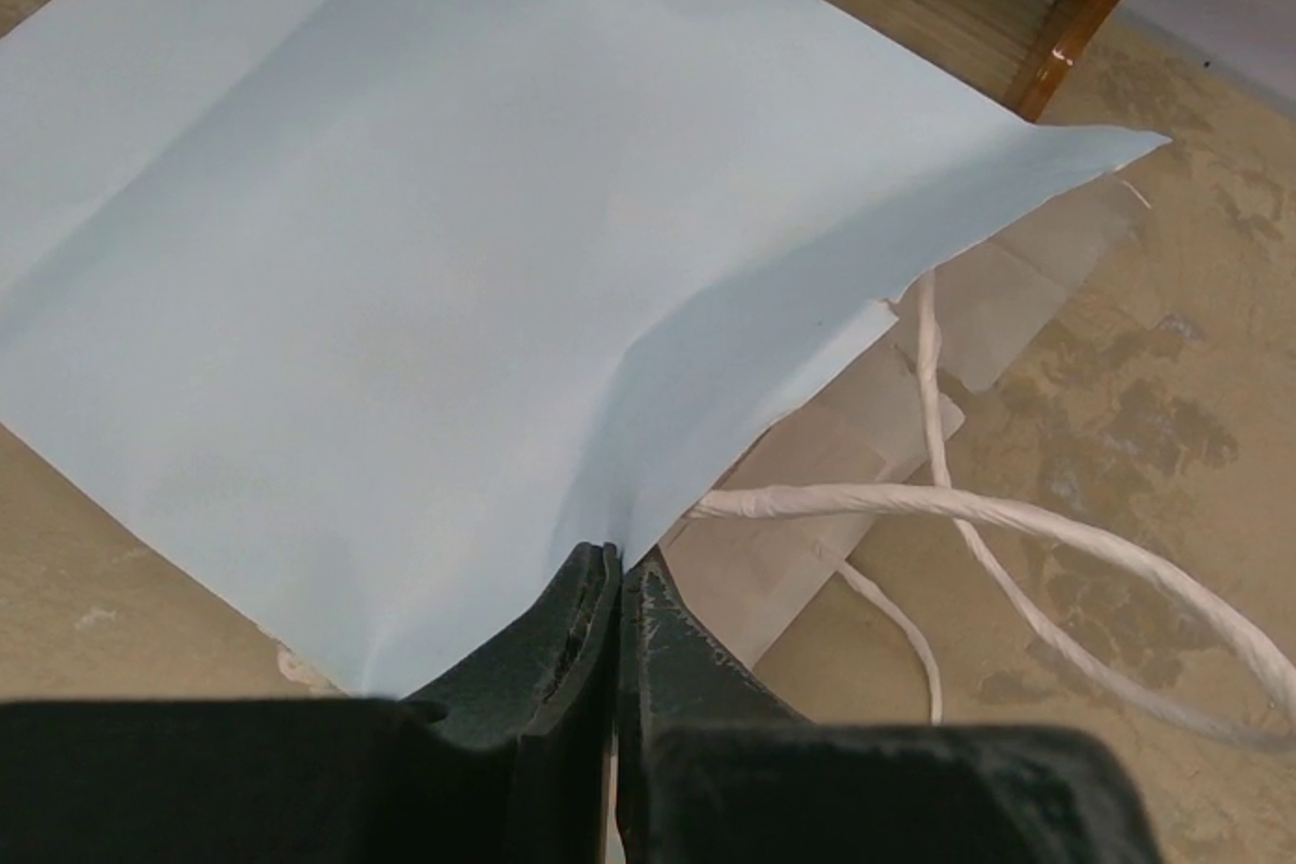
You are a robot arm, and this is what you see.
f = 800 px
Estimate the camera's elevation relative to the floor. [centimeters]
32
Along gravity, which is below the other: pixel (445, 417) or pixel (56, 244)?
pixel (56, 244)
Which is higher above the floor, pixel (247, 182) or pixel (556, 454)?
pixel (556, 454)
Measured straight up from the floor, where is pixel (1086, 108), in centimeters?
0
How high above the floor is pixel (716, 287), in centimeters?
13
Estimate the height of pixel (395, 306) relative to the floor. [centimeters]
11
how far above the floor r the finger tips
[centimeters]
17
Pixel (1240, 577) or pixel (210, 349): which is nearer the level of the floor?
pixel (1240, 577)
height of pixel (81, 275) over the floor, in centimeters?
10
